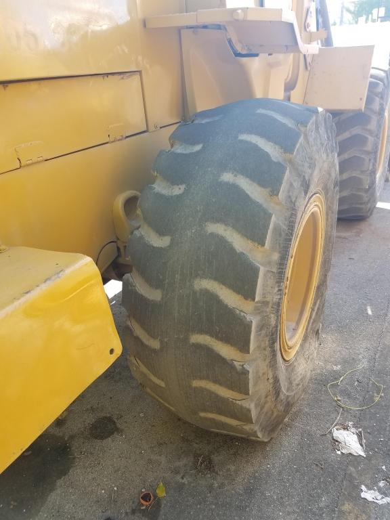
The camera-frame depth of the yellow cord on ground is 3.2 m.
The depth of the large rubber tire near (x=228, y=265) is 2.4 m.
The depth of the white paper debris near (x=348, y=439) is 3.0 m.
